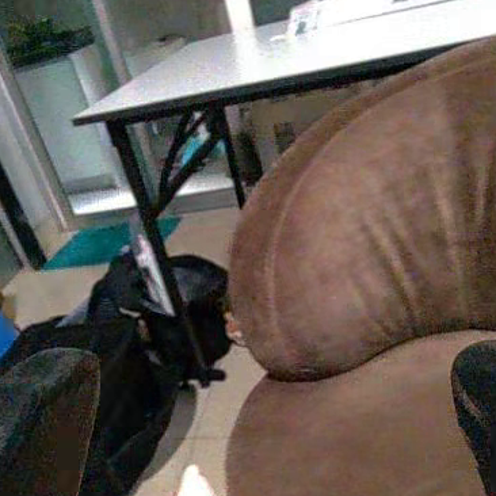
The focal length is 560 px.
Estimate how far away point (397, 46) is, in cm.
85.0
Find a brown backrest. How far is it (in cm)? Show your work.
Location: (481, 193)
Edge pixels: (437, 57), (466, 327)
Apparent span = √((466 − 437)² + (327 − 57)²) = 272 px
Real span ≈ 37.1 cm
Depth = focal length × real span ÷ apparent span = 560 × 37.1 ÷ 272 = 76.4 cm
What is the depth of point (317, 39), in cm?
106.4
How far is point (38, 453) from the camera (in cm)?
7.3
